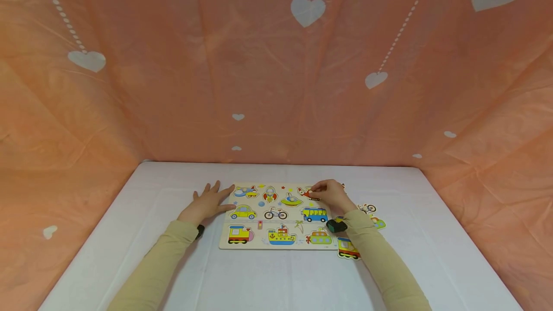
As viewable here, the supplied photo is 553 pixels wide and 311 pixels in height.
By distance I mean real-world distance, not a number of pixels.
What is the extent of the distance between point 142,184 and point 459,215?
3.172 feet

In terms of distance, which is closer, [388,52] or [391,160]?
[388,52]

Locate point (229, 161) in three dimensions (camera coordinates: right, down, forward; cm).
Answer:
(-17.4, 2.6, 71.7)

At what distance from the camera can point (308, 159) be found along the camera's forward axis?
70.5cm

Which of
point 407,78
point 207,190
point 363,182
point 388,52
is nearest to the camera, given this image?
point 388,52

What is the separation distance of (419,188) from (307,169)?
381mm

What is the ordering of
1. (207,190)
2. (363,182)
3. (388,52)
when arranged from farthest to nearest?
(363,182), (207,190), (388,52)

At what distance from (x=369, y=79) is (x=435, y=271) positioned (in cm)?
54.1

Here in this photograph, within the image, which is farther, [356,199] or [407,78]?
[356,199]

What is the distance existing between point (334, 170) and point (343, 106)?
28.9cm

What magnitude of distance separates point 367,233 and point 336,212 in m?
0.158

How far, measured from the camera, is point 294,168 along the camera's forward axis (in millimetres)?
730

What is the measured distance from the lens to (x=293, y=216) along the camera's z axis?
1.897 ft

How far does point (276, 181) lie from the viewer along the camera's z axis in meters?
0.672

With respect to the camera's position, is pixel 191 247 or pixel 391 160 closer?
pixel 191 247

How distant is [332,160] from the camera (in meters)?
0.716

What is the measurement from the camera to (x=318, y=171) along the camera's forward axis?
2.381 feet

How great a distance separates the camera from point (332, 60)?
0.435 meters

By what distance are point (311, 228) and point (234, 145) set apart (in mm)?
353

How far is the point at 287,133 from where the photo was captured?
59.2cm

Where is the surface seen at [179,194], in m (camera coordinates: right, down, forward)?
(-0.297, 0.130, 0.609)

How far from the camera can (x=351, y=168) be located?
2.447 feet

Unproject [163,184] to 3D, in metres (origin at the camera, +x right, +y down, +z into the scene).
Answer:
(-0.359, 0.101, 0.634)
